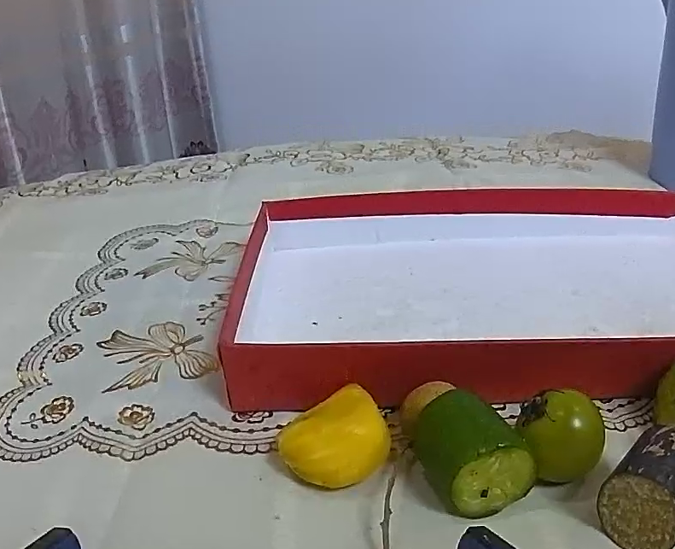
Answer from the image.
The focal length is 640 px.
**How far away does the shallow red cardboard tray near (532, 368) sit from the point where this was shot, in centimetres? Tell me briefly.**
Estimated at 25.5cm.

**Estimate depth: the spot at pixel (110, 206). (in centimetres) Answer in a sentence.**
It's 55.3cm away.

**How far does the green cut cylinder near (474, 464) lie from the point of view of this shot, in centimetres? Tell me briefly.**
About 19.8cm.

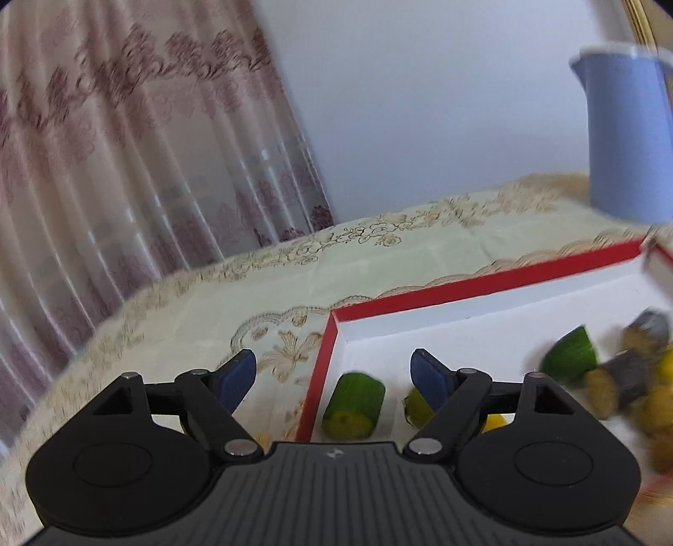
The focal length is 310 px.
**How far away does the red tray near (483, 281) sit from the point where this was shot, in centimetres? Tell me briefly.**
Estimated at 23.1cm.

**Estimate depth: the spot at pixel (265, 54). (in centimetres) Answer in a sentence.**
It's 98.1cm away.

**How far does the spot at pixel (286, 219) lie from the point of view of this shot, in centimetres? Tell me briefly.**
About 117.3cm.

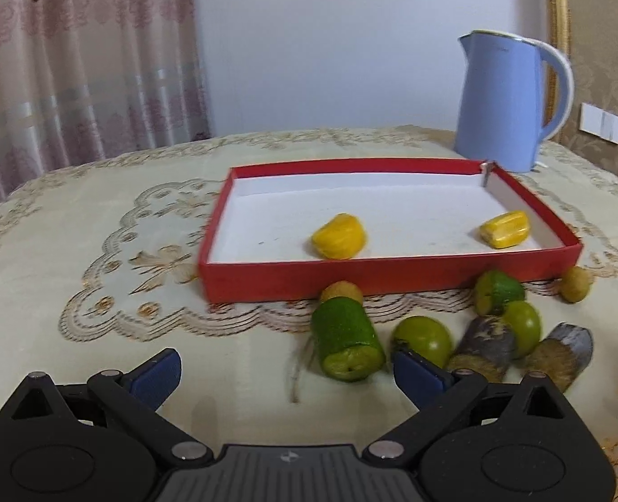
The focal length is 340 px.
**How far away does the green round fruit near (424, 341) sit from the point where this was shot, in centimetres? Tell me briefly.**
Estimated at 15.9cm.

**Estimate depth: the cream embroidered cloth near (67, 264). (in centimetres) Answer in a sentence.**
It's 26.5cm away.

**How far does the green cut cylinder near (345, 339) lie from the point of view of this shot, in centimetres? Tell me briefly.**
About 16.4cm.

